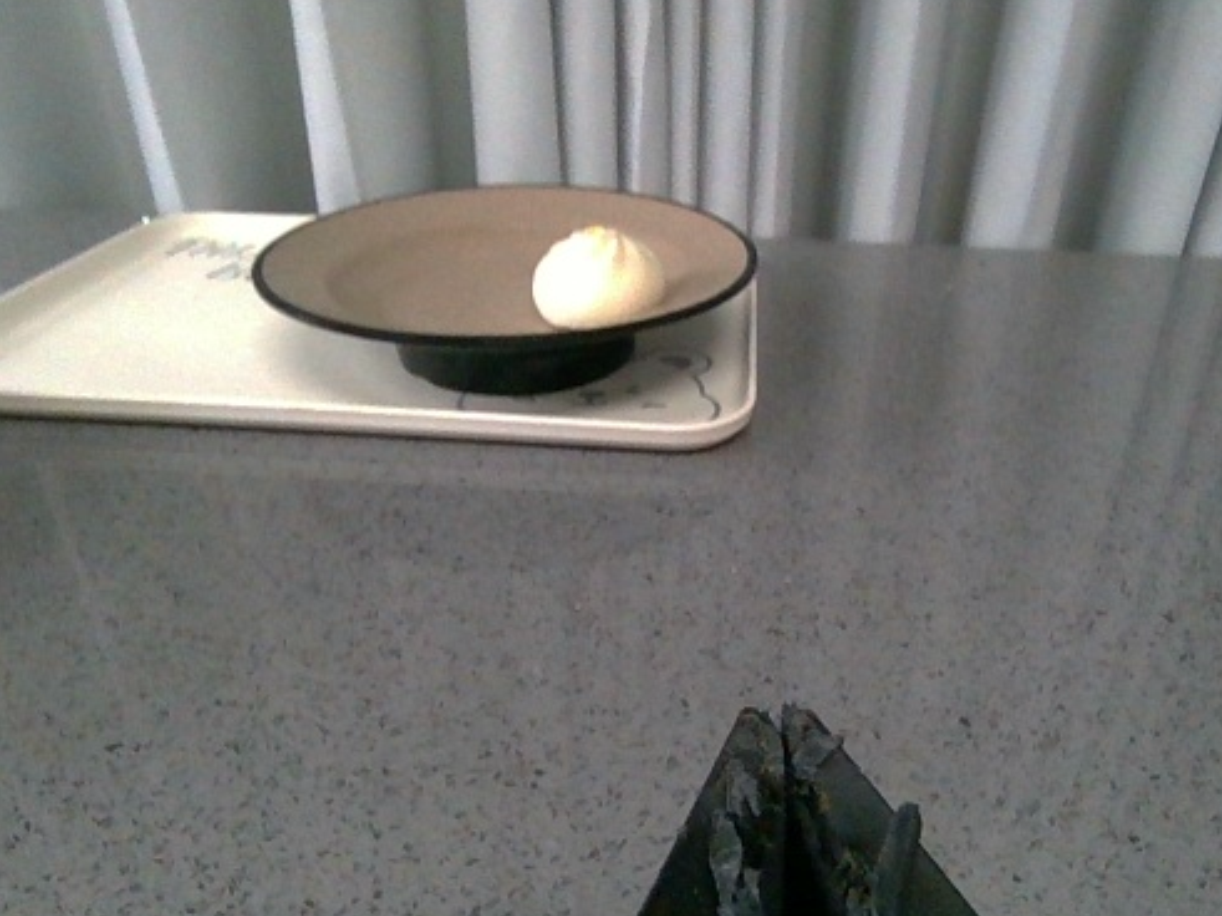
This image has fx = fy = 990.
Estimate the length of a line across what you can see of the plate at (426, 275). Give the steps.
Real size ≈ 19.9 cm
Edge pixels: (260, 291), (740, 291)
Apparent size = 740 − 260 = 480 px
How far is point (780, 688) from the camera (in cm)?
28.0
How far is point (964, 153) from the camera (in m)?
0.661
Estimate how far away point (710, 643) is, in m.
0.297
